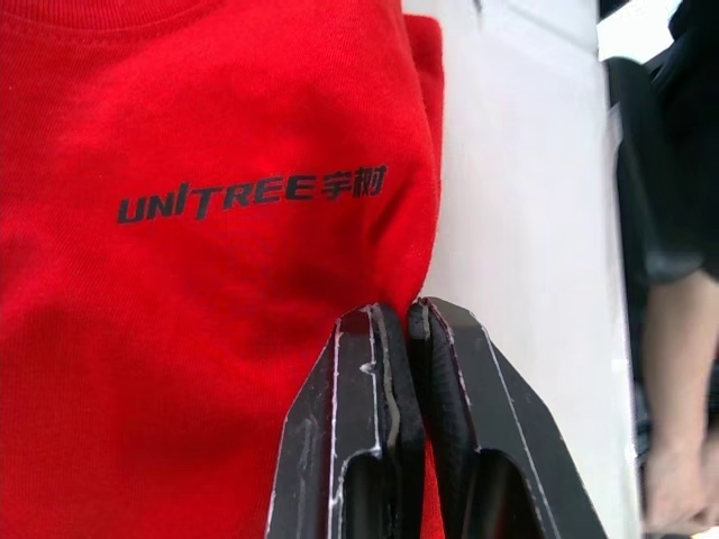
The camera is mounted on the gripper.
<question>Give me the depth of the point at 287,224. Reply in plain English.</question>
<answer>Roughly 0.103 meters.</answer>
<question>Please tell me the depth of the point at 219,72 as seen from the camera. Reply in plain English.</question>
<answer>Estimated at 0.105 meters.</answer>
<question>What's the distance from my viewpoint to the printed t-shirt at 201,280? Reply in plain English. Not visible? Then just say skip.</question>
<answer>Roughly 0.103 meters.</answer>
